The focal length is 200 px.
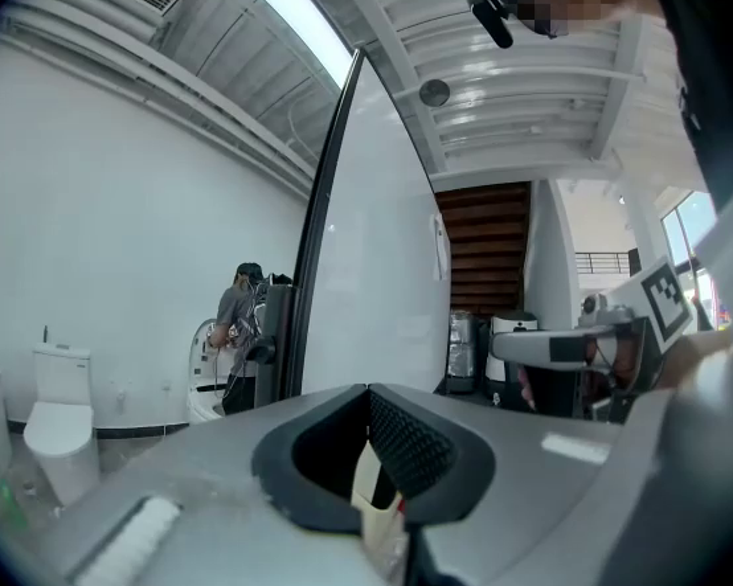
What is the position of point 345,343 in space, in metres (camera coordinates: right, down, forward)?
(-0.026, 0.066, 0.255)

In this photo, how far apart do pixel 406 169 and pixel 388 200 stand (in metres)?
0.20

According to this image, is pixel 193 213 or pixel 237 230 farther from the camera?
pixel 237 230

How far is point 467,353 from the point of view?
222.5cm

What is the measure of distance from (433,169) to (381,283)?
1.93 meters

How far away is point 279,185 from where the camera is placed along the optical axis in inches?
71.79

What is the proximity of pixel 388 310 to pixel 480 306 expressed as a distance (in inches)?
128.58

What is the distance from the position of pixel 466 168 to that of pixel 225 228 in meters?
2.21

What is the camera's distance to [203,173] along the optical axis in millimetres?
1146

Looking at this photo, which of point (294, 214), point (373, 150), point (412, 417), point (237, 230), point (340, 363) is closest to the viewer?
point (412, 417)

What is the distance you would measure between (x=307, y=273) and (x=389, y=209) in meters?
0.26

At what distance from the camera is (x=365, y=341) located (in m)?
0.30

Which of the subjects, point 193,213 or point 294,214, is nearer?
point 193,213

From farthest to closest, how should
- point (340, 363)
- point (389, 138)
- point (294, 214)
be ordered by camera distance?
1. point (294, 214)
2. point (389, 138)
3. point (340, 363)

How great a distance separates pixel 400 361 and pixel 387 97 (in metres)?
0.66

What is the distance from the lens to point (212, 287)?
135.0 centimetres

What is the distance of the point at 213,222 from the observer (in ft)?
4.27

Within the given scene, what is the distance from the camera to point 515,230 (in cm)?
210.2

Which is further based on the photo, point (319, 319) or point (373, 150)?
point (373, 150)

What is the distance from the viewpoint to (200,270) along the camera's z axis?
125.5 centimetres

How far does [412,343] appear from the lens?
1.744ft

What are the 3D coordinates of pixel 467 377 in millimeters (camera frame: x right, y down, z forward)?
(1203, 1019, 2161)

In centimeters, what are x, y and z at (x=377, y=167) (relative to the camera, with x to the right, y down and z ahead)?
(2.2, -23.1, 32.6)
